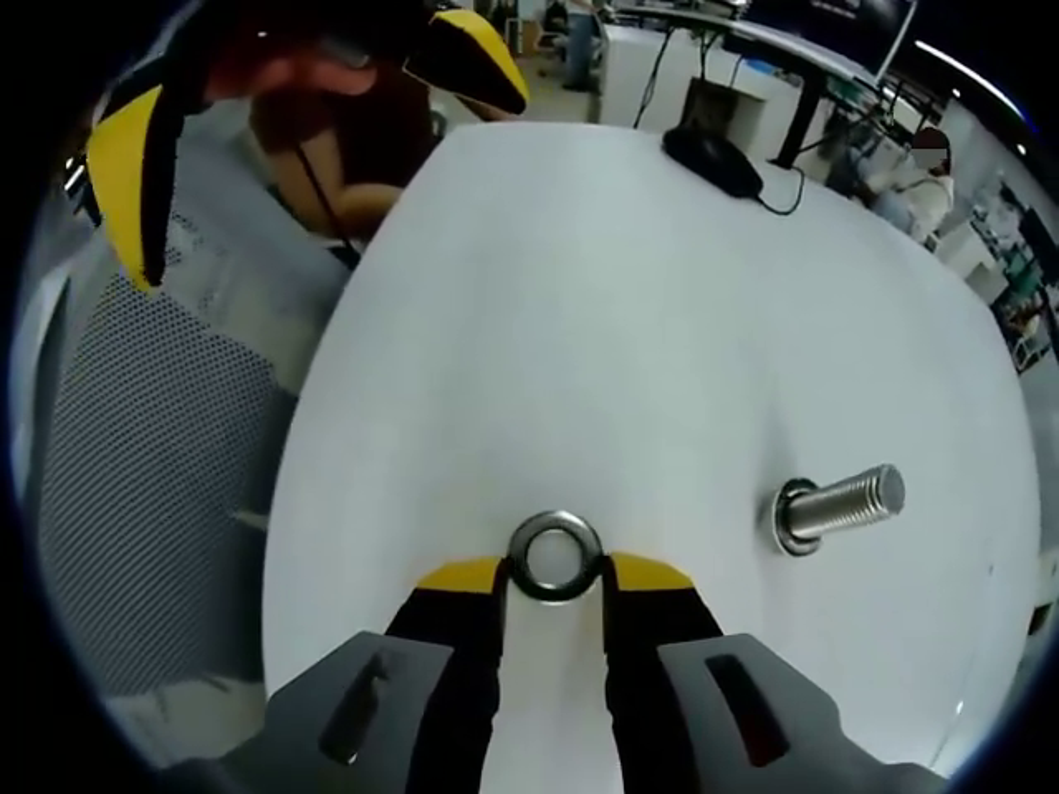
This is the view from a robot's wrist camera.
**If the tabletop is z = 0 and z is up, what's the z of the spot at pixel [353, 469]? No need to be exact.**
0 cm

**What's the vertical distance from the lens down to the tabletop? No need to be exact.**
14 cm

